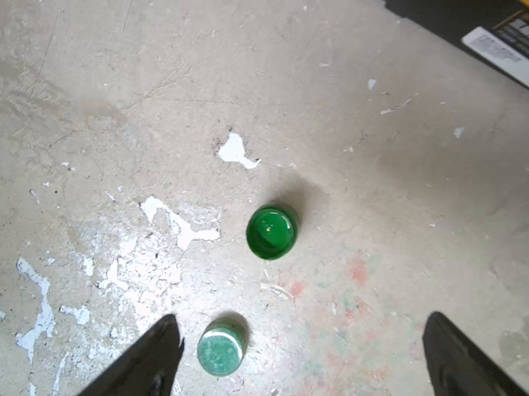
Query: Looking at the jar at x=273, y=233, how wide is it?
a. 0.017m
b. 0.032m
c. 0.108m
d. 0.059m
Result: b
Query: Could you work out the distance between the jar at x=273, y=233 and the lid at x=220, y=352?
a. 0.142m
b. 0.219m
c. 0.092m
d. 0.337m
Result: c
